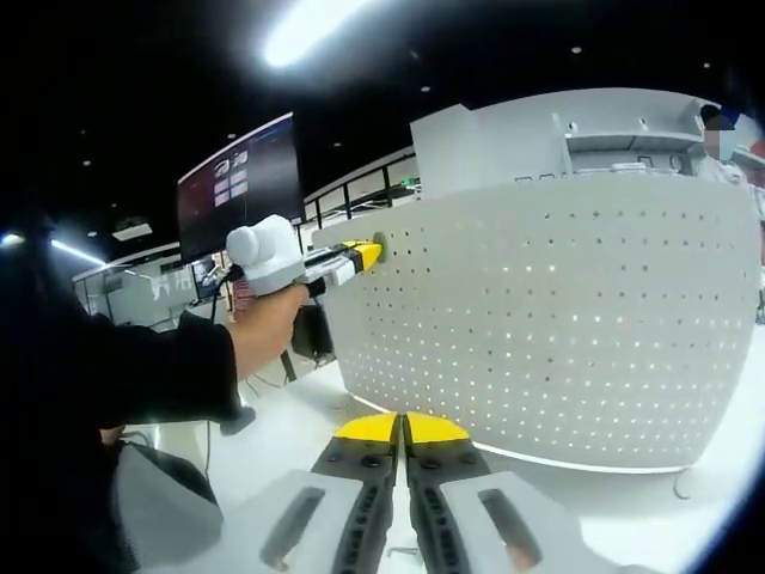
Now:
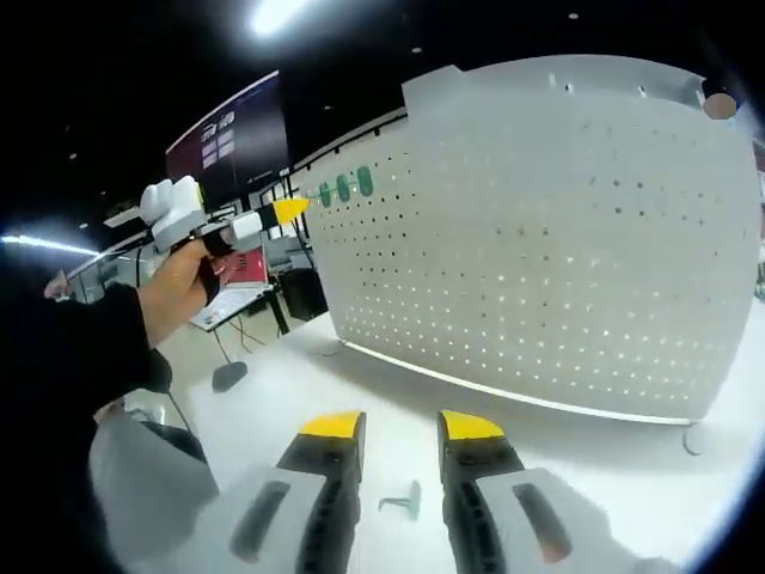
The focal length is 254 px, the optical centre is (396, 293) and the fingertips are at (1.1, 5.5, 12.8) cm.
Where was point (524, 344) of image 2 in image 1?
[528, 397]
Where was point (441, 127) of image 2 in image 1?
[456, 206]
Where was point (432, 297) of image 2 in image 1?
[439, 350]
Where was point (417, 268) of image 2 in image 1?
[427, 322]
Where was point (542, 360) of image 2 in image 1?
[545, 411]
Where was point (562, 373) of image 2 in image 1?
[564, 423]
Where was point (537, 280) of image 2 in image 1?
[543, 337]
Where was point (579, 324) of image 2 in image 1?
[581, 377]
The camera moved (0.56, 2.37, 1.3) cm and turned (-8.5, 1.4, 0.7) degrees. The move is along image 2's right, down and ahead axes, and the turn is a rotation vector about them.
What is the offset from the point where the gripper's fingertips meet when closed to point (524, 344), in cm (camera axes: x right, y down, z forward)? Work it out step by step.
In image 1: (528, 397)
Lens distortion: too large to triangulate
Depth by eye ≈ 27.4 cm
Right of the camera ≈ 15.4 cm
Down from the camera ≈ 6.2 cm
From the fingertips = (right, down, depth) - fingertips = (15.4, 6.2, 27.4) - (1.1, 5.5, 12.8) = (14.3, 0.7, 14.6) cm
Between the fingers? no
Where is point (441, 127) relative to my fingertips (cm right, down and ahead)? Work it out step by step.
In image 1: (456, 206)
Lens distortion: too large to triangulate
Depth by eye ≈ 23.4 cm
Right of the camera ≈ 5.0 cm
Down from the camera ≈ -18.4 cm
From the fingertips = (right, down, depth) - fingertips = (5.0, -18.4, 23.4) - (1.1, 5.5, 12.8) = (3.9, -23.9, 10.6) cm
Between the fingers? no
